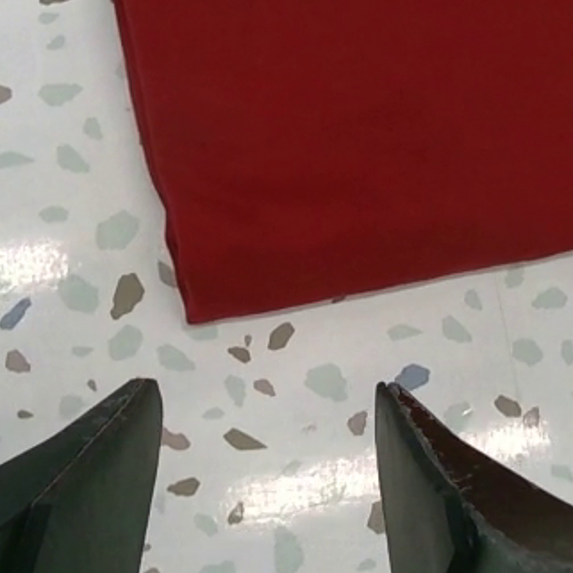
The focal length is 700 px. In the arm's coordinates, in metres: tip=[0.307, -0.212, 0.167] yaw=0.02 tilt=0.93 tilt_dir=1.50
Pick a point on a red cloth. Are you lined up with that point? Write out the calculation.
Red cloth: at (413, 59)
Going straight down, the gripper lands at: (238, 366)
Offset right in the image ≈ 0.069 m
Offset up in the image ≈ 0.127 m
Image right, in the arm's axes = (cos(yaw), sin(yaw)) = (cos(0.02), sin(0.02)) = (1.000, 0.020)
Image up, in the arm's axes = (-sin(yaw), cos(yaw)) = (-0.020, 1.000)
Move = offset right × image right + offset up × image up = 0.069 × (1.000, 0.020) + 0.127 × (-0.020, 1.000) = (0.066, 0.128) m
Goal = tip + move = (0.307, -0.212) + (0.066, 0.128) = (0.373, -0.084) m
Length of the move = √(0.066² + 0.128²) = 0.144 m
Lined up (within 0.02 m)? 0.144 ≥ 0.02, so no
